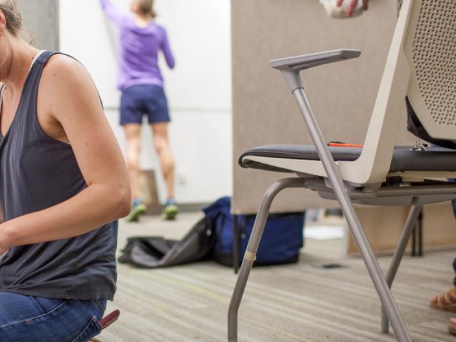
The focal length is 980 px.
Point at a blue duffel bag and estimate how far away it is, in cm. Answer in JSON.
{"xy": [270, 242], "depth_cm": 357.0}
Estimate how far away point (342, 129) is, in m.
3.586
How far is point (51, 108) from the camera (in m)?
2.026
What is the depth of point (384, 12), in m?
3.694
